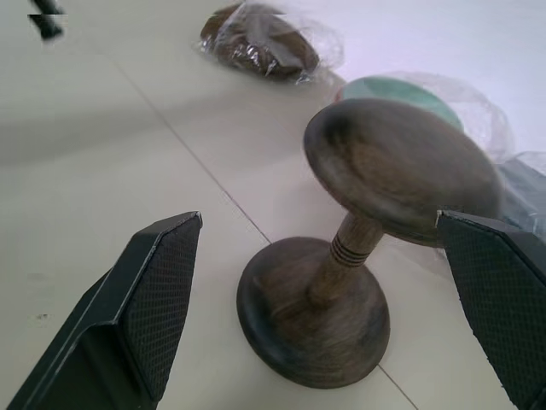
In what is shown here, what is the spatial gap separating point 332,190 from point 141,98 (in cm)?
43.1

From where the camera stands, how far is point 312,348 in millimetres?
302

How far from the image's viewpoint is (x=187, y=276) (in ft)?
0.293

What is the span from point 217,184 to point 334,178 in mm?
278

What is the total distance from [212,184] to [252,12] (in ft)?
1.295

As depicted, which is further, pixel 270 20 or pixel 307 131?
pixel 270 20

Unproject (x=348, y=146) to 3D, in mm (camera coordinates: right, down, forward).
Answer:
(42, -30, 176)

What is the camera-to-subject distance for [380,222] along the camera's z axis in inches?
6.62

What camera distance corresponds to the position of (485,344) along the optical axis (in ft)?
0.252

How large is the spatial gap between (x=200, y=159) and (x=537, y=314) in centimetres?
42.4

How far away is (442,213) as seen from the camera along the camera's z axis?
10.1 centimetres

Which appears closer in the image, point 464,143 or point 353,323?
point 464,143

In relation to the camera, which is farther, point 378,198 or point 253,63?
point 253,63

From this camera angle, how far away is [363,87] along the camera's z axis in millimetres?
558

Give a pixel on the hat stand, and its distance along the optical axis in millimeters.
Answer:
(402,166), 173 millimeters

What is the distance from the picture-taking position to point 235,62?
602 mm

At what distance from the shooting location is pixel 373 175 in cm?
16.6

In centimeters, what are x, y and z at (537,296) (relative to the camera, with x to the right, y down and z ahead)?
(5.0, 1.7, 6.2)
